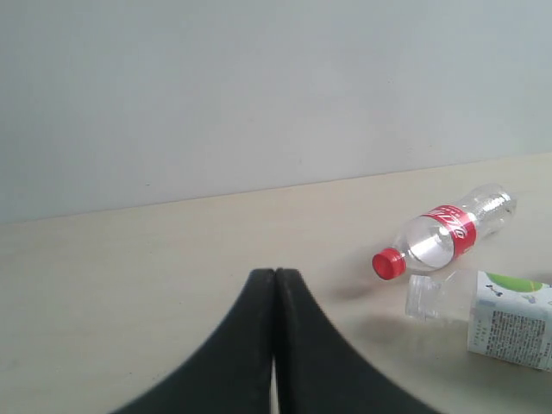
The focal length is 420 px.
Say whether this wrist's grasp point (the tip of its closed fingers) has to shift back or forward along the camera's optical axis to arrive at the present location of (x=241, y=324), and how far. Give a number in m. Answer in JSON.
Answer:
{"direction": "back", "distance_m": 0.034}

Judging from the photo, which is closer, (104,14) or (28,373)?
(28,373)

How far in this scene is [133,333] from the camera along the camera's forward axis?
421mm

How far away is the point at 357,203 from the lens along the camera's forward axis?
662 mm

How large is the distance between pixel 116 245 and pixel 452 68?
23.15 inches

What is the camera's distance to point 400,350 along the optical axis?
385 mm

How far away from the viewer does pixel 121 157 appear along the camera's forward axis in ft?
2.118

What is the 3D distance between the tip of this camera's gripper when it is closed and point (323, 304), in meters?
0.341

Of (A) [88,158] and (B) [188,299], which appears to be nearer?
(B) [188,299]

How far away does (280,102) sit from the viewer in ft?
2.163

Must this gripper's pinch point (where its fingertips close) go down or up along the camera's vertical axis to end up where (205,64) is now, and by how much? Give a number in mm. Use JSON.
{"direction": "up", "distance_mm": 209}

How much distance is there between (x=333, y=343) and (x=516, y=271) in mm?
492

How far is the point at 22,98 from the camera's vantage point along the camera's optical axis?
0.580 m

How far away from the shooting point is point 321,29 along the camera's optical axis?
622 mm

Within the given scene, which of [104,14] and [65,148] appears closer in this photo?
[104,14]

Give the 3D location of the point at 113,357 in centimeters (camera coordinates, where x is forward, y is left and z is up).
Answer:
(39.3, 14.8, -15.6)

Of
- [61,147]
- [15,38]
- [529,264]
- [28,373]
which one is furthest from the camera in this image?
[61,147]

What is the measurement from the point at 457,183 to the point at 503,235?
17.3 cm

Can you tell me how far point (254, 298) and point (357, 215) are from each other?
0.548 metres

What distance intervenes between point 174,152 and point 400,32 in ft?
1.285

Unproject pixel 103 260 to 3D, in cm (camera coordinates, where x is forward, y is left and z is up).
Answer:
(54.6, 21.7, -9.3)

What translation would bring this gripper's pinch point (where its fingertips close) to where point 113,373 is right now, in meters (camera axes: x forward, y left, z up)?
(0.257, 0.143, -0.131)

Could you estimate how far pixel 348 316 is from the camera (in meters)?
0.428

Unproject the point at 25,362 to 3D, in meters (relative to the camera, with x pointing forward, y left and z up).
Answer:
(0.391, 0.227, -0.160)

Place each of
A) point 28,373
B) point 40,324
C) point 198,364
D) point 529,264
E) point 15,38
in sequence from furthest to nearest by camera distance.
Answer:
point 15,38
point 529,264
point 40,324
point 28,373
point 198,364

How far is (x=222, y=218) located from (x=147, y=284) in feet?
0.557

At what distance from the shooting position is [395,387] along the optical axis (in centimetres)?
6.6
